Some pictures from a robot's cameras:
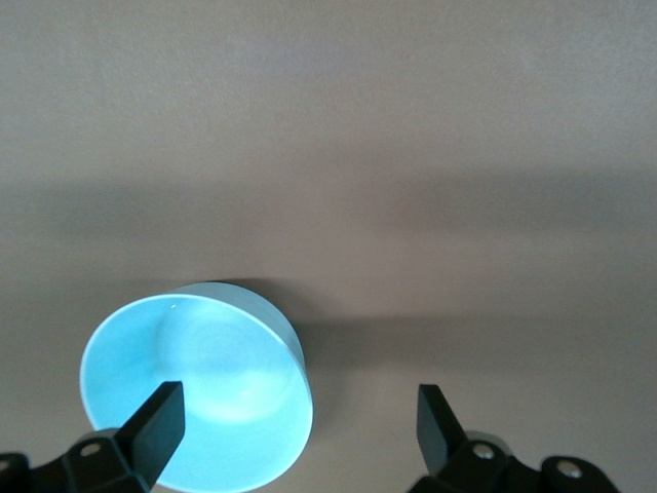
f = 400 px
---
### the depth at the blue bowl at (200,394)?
about 24.5 cm

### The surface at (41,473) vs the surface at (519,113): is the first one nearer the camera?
yes

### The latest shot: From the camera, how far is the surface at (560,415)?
about 23.6 cm

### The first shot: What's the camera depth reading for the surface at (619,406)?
about 23.1 cm

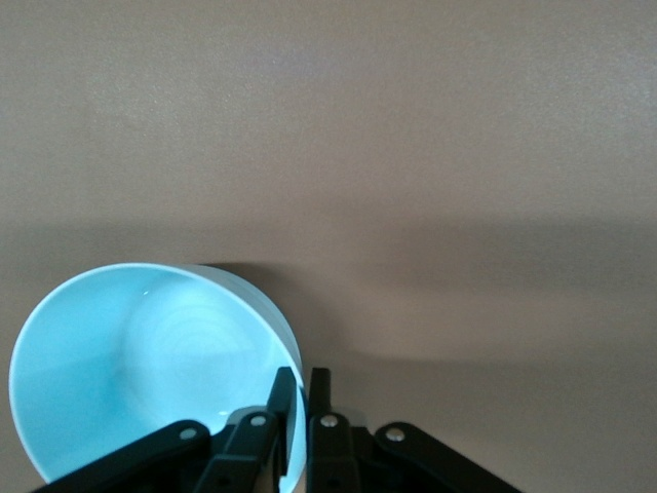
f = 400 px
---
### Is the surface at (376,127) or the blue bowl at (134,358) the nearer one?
the surface at (376,127)

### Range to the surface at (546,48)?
about 15.2 cm

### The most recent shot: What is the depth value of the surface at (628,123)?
about 15.5 cm

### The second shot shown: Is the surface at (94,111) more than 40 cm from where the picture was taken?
no

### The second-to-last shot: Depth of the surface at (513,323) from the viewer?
about 22.1 cm

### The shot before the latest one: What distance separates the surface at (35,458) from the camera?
about 27.6 cm

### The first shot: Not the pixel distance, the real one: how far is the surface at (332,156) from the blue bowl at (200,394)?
about 16.5 cm

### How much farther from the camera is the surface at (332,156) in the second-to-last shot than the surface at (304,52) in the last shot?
4.0 cm

